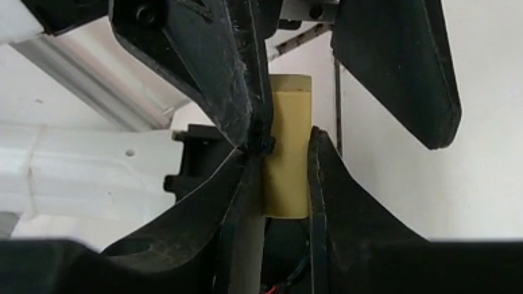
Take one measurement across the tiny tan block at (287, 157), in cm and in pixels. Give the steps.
Physical size ≈ 3.5 cm
Edges: (285, 218), (291, 75)
Apparent size = √((291 - 285)² + (218 - 75)²) = 143 px
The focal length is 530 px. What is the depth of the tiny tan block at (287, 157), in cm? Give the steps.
Distance = focal length × physical size / apparent size = 530 × 3.5 / 143 = 13.0 cm
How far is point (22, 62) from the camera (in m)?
0.69
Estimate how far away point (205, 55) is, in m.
0.14
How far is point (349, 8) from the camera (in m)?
0.19
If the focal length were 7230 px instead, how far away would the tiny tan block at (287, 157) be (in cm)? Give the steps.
Distance = focal length × physical size / apparent size = 7230 × 3.5 / 143 = 177.0 cm
